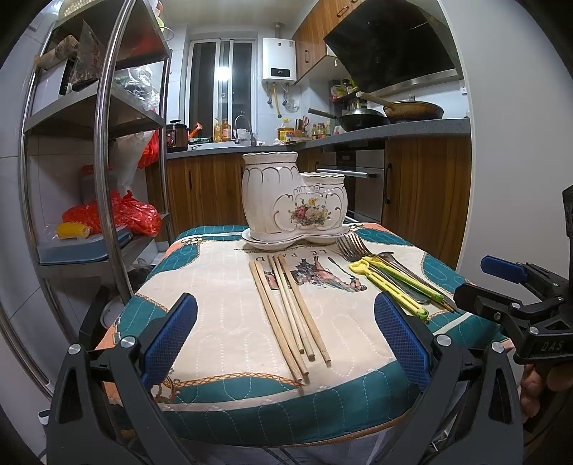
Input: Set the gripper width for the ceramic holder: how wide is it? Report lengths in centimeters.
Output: 16.4
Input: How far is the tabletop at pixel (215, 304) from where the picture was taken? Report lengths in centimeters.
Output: 20.8
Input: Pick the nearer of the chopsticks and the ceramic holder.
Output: chopsticks
